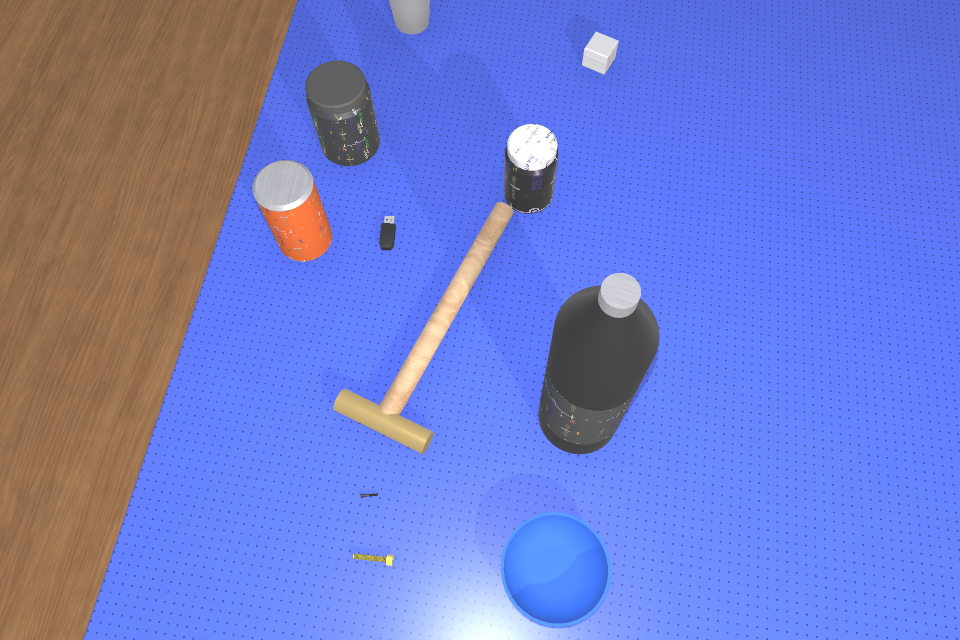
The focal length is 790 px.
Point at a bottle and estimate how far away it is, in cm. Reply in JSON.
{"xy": [596, 363], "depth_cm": 63.0}
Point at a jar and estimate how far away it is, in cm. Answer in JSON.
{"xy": [530, 168], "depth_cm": 88.7}
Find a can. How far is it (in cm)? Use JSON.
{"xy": [293, 209], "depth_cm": 84.6}
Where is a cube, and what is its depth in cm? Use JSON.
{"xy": [600, 52], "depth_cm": 103.6}
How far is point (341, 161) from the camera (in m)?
0.993
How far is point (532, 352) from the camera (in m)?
0.901
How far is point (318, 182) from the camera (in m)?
0.999
